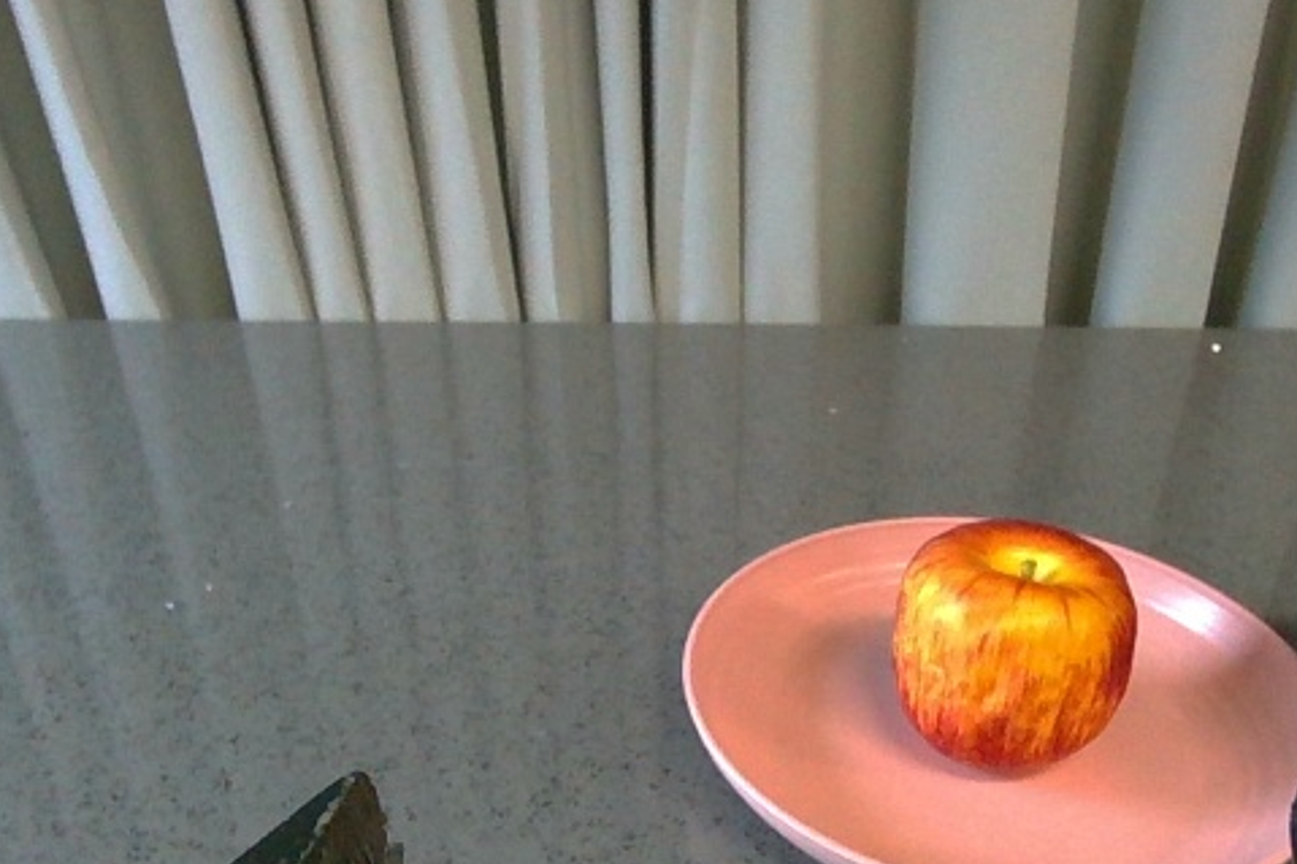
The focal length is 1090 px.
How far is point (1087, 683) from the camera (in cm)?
29.4
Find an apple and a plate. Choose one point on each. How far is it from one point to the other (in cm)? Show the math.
Apple: pixel (1014, 627), depth ≈ 28.9 cm
Plate: pixel (1152, 822), depth ≈ 30.7 cm
Difference across the image ≈ 7.2 cm
Depth difference = 30.7 - 28.9 = 1.8 cm
Total distance = √(difference across the image² + depth difference²) = √(7.2² + 1.8²) = 7.4 cm
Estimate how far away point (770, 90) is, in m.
0.639
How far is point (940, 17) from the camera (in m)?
0.632
